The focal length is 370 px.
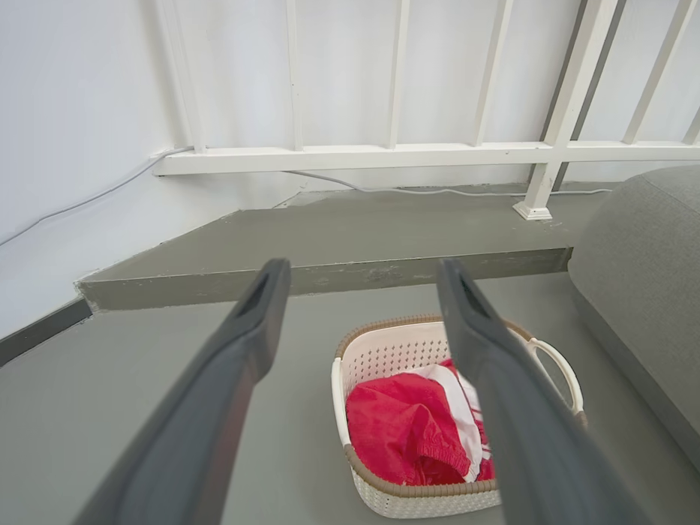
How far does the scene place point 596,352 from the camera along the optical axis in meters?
0.648

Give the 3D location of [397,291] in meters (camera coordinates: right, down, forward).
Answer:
(0.099, 0.060, 0.773)

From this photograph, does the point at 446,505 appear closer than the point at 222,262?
Yes

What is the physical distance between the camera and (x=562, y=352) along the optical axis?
2.131 feet

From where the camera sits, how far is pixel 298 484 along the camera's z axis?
477 millimetres

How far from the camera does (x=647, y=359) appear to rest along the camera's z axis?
50.0 cm

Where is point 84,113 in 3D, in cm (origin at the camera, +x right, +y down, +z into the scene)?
(-40.8, -22.9, 54.3)

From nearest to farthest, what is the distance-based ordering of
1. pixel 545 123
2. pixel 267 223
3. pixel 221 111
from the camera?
pixel 221 111
pixel 267 223
pixel 545 123

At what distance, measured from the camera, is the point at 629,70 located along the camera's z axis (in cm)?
88.4

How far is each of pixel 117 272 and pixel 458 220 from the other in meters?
0.728

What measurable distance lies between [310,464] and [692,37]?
117.2 centimetres

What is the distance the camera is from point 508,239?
32.03 inches

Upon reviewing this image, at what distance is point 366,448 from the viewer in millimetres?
443

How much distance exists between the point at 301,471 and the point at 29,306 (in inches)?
20.74

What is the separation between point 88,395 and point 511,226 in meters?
0.887

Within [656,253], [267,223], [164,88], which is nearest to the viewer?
[656,253]

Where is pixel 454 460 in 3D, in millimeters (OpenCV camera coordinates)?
(125, 237, 442)

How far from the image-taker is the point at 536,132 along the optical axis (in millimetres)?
1031

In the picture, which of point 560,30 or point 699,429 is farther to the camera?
point 560,30

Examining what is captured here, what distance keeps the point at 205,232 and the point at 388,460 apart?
0.591 metres

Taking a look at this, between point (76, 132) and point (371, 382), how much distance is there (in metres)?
0.582

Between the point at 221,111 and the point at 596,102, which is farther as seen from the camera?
the point at 596,102

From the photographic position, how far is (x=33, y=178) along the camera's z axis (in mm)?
524
